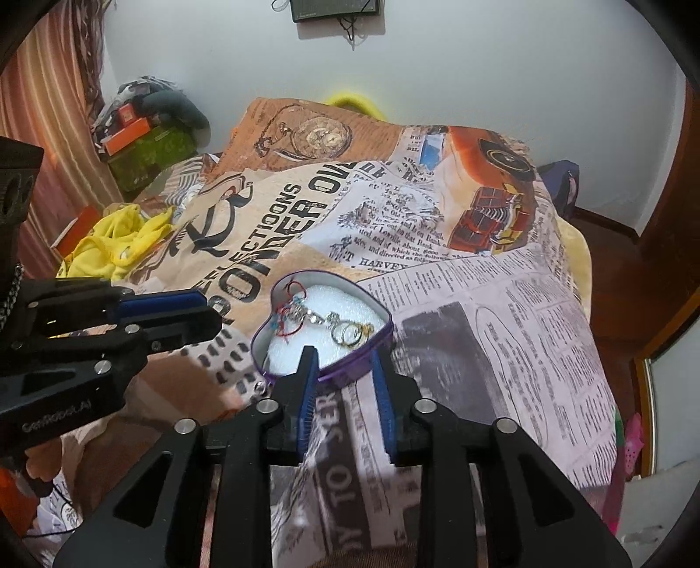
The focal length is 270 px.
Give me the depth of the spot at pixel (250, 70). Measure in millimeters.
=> Measured from the camera, the spot at pixel (250, 70) is 1024 millimeters away.
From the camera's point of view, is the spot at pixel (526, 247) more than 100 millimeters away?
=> yep
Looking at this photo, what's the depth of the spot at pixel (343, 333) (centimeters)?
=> The spot at pixel (343, 333) lies at roughly 18.9 centimeters from the camera.
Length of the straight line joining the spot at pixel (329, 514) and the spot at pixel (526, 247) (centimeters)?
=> The straight-line distance between the spot at pixel (329, 514) and the spot at pixel (526, 247) is 33.6 centimeters.
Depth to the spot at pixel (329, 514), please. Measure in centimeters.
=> From the viewpoint of this photo, the spot at pixel (329, 514) is 12.1 centimeters away.
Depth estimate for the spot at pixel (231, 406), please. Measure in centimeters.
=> Relative to the camera, the spot at pixel (231, 406) sits at a depth of 17.5 centimeters.
